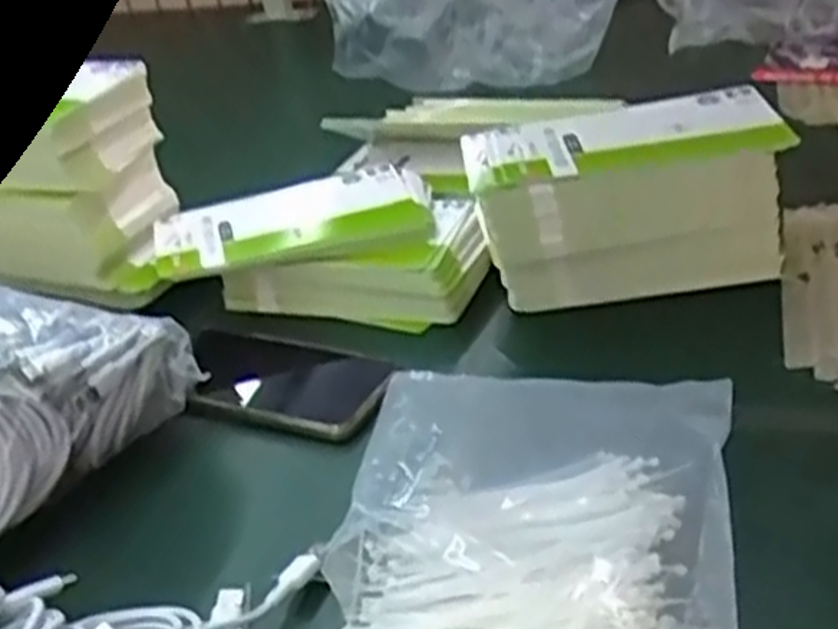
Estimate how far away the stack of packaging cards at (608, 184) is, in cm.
66.3
